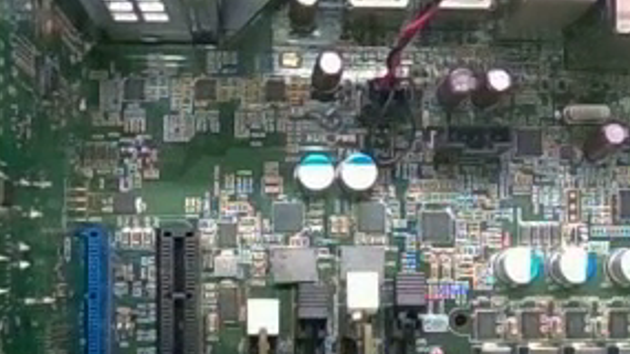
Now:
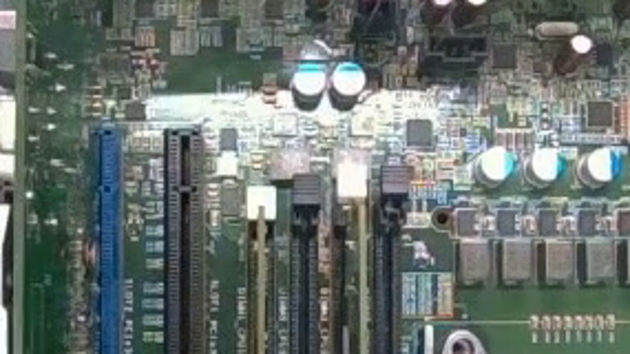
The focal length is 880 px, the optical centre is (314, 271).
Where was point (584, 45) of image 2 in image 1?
[618, 135]
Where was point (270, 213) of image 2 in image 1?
[273, 326]
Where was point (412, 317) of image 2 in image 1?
out of view
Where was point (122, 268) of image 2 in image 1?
out of view
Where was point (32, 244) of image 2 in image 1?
out of view
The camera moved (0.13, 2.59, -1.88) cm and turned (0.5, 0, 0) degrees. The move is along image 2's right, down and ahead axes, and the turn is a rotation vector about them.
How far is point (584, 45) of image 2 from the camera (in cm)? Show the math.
In image 1: (618, 135)
Lens distortion: small
With the camera's turn undone = (618, 135) rotated by (-0.5, 0, 0) degrees = (618, 143)
Disparity in y = 143 - 45 = 98 px
Pixels from centre = 143 - 271 = -128 px
Depth = (focal length * move down - pixels from centre * move ahead) / disparity = (880 * 2.59 - (-128) * (-1.88)) / 98 = (2279.2 - 240.64) / 98 = 2038.56 / 98 = 20.8 cm
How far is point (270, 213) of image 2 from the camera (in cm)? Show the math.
In image 1: (273, 326)
Lens distortion: small
With the camera's turn undone = (273, 326) rotated by (-0.5, 0, 0) degrees = (273, 334)
Disparity in y = 334 - 213 = 121 px
Pixels from centre = 334 - 271 = 63 px
Depth = (focal length * move down - pixels from centre * move ahead) / disparity = (880 * 2.59 - 63 * (-1.88)) / 121 = (2279.2 - (-118.44)) / 121 = 2397.64 / 121 = 19.8 cm
